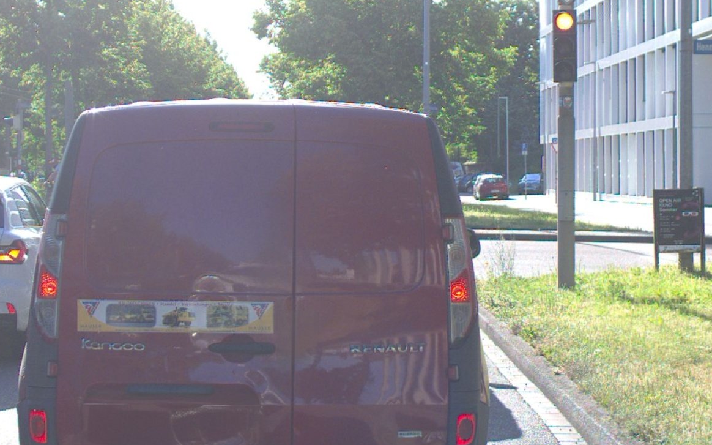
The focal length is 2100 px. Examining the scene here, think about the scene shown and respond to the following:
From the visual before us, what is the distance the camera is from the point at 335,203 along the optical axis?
7514 mm

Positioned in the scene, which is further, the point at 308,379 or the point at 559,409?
the point at 559,409

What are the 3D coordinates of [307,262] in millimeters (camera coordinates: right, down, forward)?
(-173, 139, 7449)

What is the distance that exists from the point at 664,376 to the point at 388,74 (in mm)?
52261

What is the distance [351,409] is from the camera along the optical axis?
7.48m

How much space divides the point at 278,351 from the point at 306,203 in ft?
1.74

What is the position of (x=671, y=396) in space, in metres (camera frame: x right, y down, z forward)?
(1.90, 1.04, 12.64)

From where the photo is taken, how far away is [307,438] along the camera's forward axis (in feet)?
24.5

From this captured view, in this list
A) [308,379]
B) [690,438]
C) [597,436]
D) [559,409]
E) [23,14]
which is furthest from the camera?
[23,14]

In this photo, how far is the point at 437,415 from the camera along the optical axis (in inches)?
296

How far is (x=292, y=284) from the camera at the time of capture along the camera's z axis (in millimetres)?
7483

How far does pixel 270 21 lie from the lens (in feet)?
229

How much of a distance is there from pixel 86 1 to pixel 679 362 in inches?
2189

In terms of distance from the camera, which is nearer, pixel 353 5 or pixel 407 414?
pixel 407 414

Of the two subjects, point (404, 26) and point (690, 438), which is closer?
point (690, 438)

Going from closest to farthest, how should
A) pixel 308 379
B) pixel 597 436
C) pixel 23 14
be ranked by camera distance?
pixel 308 379 → pixel 597 436 → pixel 23 14

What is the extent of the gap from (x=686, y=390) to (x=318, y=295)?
5.91 metres

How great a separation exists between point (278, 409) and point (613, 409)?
18.0 feet

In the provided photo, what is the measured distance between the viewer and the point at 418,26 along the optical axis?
6694cm

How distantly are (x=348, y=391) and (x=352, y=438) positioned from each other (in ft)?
0.55

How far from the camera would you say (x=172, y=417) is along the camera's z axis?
7.49 metres

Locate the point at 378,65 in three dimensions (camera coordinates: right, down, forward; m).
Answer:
(0.73, -4.89, 65.70)

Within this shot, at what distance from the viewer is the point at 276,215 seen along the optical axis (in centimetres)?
750
